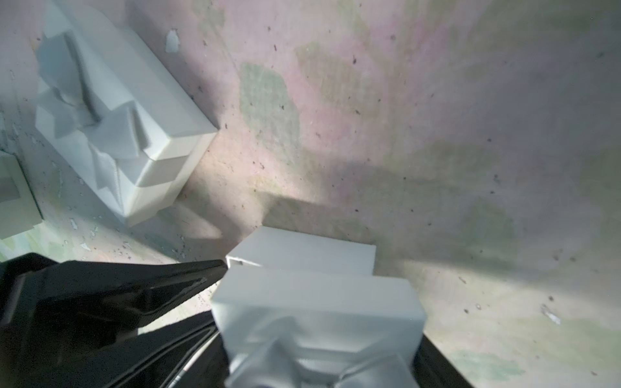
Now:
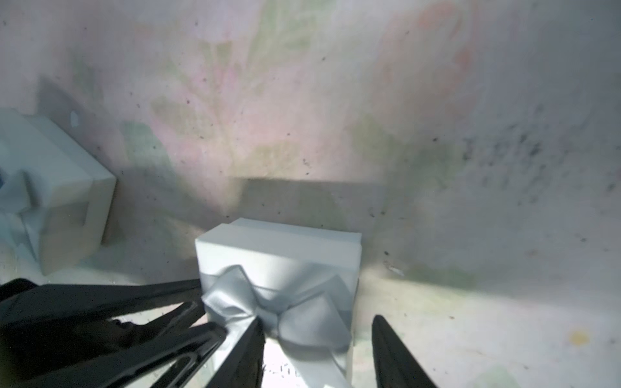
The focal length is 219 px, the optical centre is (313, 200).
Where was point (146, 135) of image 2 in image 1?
[274, 89]
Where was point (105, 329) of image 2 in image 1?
moved
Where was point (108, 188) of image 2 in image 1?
[207, 141]
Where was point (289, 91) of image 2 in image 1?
[519, 87]
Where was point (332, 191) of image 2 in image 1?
[516, 220]
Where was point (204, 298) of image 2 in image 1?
moved
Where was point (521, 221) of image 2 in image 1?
out of view
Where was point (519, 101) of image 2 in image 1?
out of view
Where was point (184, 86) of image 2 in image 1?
[357, 37]
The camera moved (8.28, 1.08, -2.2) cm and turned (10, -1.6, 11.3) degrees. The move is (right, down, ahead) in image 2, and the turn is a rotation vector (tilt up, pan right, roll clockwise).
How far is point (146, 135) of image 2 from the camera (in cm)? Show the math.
In image 1: (274, 89)
Lens distortion: small, but non-square pixels can throw off triangulation
Depth by eye ≈ 13.9 cm
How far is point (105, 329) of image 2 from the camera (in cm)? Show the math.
In image 1: it moved, so can't triangulate
Depth by eye ≈ 10.7 cm
